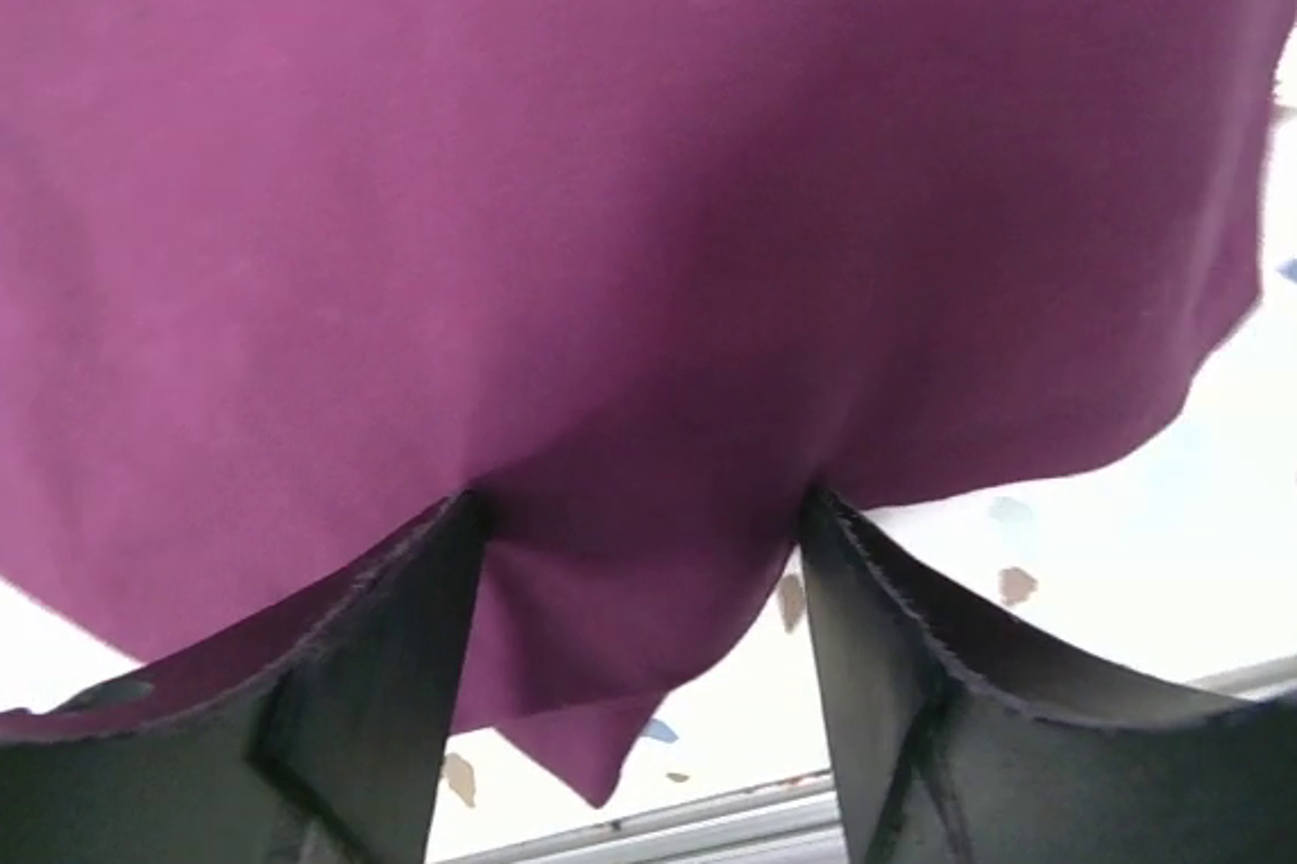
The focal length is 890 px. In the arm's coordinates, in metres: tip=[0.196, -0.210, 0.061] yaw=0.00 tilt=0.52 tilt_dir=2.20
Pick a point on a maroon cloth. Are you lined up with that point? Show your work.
Maroon cloth: pixel (638, 171)
Going straight down, the gripper lands at: (641, 504)
Gap right in the picture: about 0.002 m
Gap up in the picture: about 0.057 m
Picture right, in the arm's axes = (cos(yaw), sin(yaw)) = (cos(0.00), sin(0.00)) = (1.000, 0.000)
Picture up, in the arm's axes = (-sin(yaw), cos(yaw)) = (0.000, 1.000)
Move = gap right * picture right + gap up * picture up = 0.002 * (1.000, 0.000) + 0.057 * (0.000, 1.000) = (0.002, 0.057) m
Target = tip + move = (0.196, -0.210) + (0.002, 0.057) = (0.198, -0.153) m
Distance to move = sqrt(0.002^2 + 0.057^2) = 0.057 m
Lined up (within 0.02 m)? 0.057 >= 0.02, so no
